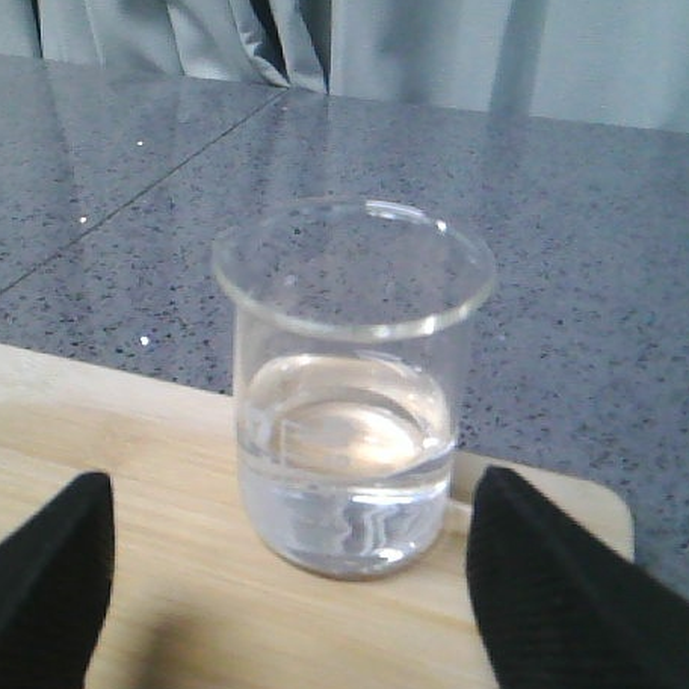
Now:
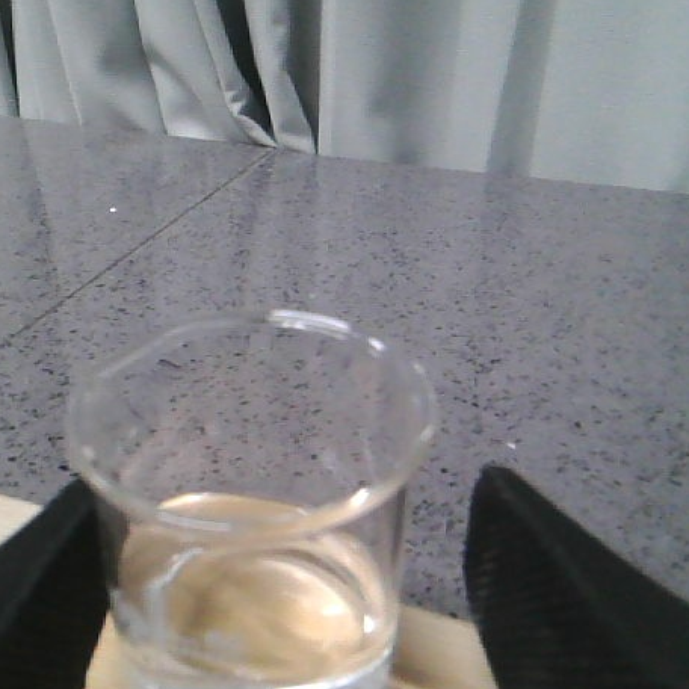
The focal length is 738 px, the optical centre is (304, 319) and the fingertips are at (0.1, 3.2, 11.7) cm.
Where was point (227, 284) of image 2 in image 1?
[249, 209]
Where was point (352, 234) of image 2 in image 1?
[362, 166]
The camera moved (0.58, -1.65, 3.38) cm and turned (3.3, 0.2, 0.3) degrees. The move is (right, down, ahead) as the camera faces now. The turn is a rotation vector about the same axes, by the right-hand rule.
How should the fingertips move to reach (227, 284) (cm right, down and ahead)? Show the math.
In image 1: (249, 209)
Lens distortion: small
Corrected for the turn = (249, 209) rotated by (-3.3, -0.2, -0.3) degrees = (246, 252)
Parallax in y = 252 - 284 = -32 px
Pixels from centre = 252 - 319 = -67 px
Depth = (focal length · move down - pixels from centre · move ahead) / parallax = (738 · (-1.65) - (-67) · 3.38) / (-32) = (-1217.7 - (-226.46)) / (-32) = -991.24 / (-32) = 31.0 cm
Right of the camera = (x - centre x) · depth / focal length = (227 - 304) · 31.0 / 738 = -3.2 cm
Down from the camera = (y - centre y) · depth / focal length = (284 - 319) · 31.0 / 738 = -1.5 cm
From the fingertips = (right, down, depth) - fingertips = (-3.2, -1.5, 31.0) - (0.1, 3.2, 11.7) = (-3.3, -4.7, 19.3) cm
If I closed now, would that point be between the fingertips? no
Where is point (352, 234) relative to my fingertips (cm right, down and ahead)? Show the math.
In image 1: (362, 166)
Lens distortion: small
Corrected for the turn = (362, 166) rotated by (-3.3, -0.2, -0.3) degrees = (358, 210)
Parallax in y = 210 - 234 = -24 px
Pixels from centre = 210 - 319 = -109 px
Depth = (focal length · move down - pixels from centre · move ahead) / parallax = (738 · (-1.65) - (-109) · 3.38) / (-24) = (-1217.7 - (-368.42)) / (-24) = -849.28 / (-24) = 35.4 cm
Right of the camera = (x - centre x) · depth / focal length = (352 - 304) · 35.4 / 738 = 2.3 cm
Down from the camera = (y - centre y) · depth / focal length = (234 - 319) · 35.4 / 738 = -4.1 cm
From the fingertips = (right, down, depth) - fingertips = (2.3, -4.1, 35.4) - (0.1, 3.2, 11.7) = (2.2, -7.3, 23.7) cm
If I closed now, would that point be between the fingertips? no
